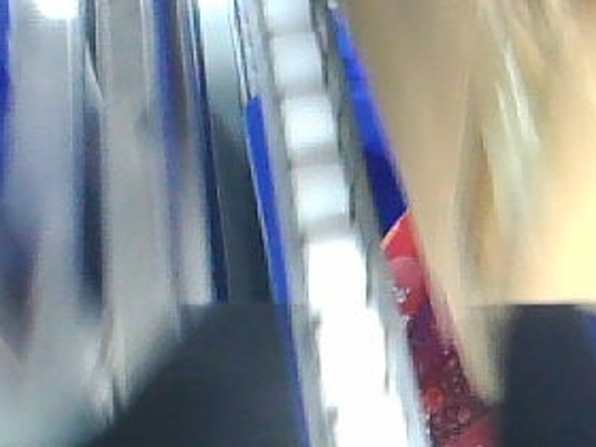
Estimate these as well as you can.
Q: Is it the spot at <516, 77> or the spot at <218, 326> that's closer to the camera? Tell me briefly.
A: the spot at <218, 326>
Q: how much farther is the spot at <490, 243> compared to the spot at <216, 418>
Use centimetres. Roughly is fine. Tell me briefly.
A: by 21 cm
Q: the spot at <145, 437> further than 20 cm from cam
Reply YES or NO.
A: NO
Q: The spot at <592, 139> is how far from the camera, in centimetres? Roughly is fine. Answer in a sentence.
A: The depth is 23 cm.
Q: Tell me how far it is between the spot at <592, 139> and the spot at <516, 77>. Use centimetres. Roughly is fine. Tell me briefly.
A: approx 2 cm
